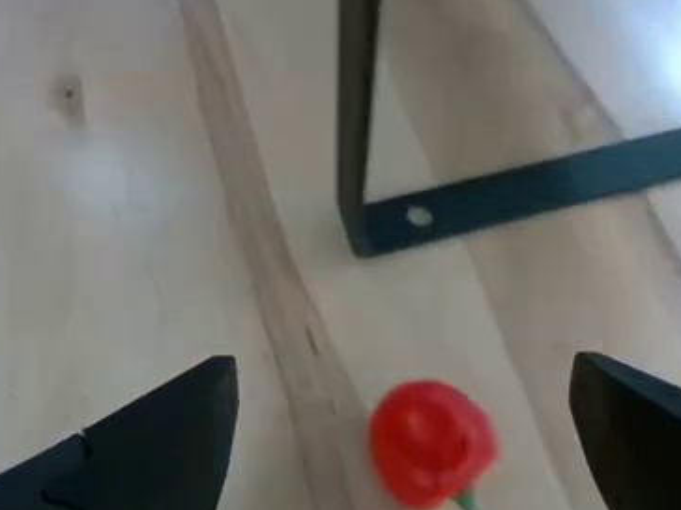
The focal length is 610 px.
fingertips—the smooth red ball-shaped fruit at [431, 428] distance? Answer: I'd put it at 1.5 cm.
